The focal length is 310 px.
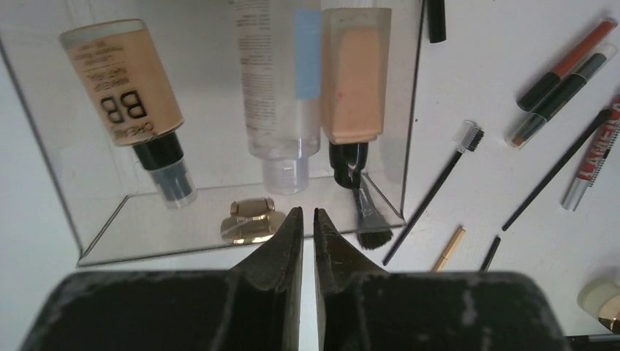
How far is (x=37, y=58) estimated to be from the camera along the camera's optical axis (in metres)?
0.22

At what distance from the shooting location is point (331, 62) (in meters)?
0.16

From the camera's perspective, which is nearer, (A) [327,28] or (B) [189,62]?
(A) [327,28]

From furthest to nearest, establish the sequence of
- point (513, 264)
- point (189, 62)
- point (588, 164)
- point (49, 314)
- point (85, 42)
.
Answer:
point (513, 264) > point (588, 164) > point (189, 62) > point (85, 42) > point (49, 314)

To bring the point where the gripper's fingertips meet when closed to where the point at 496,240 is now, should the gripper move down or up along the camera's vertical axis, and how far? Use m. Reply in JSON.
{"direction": "down", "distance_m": 0.058}

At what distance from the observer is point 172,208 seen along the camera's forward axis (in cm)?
17.8

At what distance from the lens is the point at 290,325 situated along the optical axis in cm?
6.9

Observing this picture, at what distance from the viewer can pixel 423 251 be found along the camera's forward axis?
361 mm

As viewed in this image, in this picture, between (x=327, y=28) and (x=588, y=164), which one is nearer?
(x=327, y=28)

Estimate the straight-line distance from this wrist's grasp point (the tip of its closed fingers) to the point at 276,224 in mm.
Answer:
35

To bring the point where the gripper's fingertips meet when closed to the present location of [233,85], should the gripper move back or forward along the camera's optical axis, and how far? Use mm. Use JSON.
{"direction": "forward", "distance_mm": 106}

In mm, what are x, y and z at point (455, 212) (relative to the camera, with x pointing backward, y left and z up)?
(-348, -160, -39)

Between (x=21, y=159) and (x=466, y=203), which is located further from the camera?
(x=466, y=203)

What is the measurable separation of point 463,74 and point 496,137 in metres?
0.08

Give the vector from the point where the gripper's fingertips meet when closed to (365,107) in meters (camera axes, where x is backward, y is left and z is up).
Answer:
(-0.020, -0.031, 0.055)

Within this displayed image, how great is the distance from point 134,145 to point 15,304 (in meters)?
0.27

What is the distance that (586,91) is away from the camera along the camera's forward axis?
32.0cm

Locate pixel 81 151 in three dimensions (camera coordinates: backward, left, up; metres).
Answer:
(-0.253, 0.187, 0.020)

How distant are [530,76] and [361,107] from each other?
23.6 centimetres

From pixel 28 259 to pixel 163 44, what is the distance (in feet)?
0.75

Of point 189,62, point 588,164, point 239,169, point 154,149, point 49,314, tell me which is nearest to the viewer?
point 49,314

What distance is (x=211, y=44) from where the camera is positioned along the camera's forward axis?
241mm

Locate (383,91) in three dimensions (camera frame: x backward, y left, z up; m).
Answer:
(-0.168, -0.039, 0.046)

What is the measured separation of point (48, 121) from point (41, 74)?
3.5 centimetres

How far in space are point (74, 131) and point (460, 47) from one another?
332mm

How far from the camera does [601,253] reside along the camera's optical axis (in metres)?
0.42

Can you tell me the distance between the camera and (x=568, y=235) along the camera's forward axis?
0.40 meters
